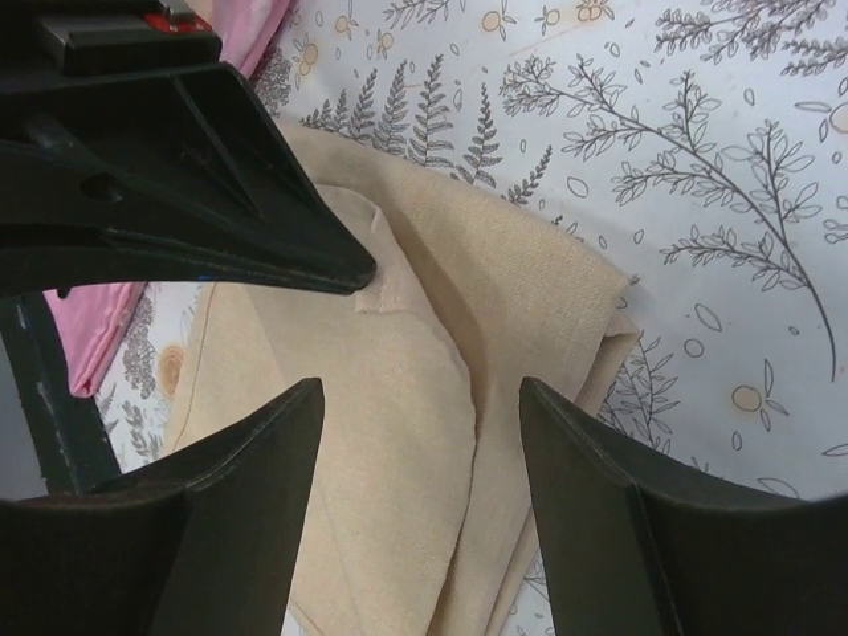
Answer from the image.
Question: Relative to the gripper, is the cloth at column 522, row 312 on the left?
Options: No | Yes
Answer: No

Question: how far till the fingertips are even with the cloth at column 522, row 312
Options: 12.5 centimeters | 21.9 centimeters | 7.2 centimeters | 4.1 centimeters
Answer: 4.1 centimeters

